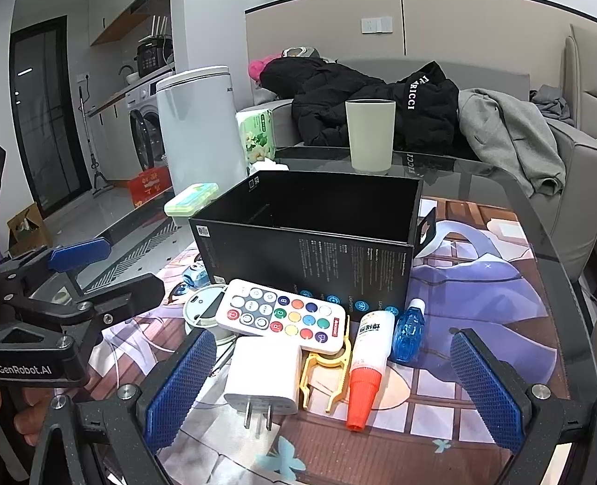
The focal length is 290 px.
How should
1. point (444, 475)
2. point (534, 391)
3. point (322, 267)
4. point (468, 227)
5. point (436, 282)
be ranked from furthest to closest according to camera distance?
point (468, 227), point (436, 282), point (322, 267), point (444, 475), point (534, 391)

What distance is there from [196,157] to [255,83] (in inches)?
63.21

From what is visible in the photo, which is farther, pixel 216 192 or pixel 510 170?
pixel 510 170

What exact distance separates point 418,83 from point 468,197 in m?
0.60

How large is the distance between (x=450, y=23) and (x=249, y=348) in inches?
63.66

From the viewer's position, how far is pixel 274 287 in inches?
8.82

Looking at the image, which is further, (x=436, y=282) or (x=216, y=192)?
(x=216, y=192)

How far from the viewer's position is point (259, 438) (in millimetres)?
137

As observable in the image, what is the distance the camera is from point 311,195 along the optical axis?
0.29 m

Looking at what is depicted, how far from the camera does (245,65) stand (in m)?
1.63

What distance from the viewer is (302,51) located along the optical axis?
4.319 ft

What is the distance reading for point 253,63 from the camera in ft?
4.47

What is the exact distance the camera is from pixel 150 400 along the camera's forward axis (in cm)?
6.5

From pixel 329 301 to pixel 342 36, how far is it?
1639 millimetres

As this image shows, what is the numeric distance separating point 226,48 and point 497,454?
1983 mm

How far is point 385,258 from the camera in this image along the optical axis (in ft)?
0.54

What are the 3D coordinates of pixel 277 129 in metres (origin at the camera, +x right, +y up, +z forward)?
(-0.085, 0.415, 0.991)

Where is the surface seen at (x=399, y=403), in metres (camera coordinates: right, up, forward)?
(0.058, -0.097, 0.144)

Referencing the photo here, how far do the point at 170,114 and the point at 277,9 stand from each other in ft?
5.25

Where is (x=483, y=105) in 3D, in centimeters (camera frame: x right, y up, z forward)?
(55.7, 43.8, 67.2)

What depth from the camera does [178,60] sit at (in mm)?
1278

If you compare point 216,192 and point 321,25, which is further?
point 321,25

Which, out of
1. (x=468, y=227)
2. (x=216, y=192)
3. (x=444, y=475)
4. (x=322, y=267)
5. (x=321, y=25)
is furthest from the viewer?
(x=321, y=25)
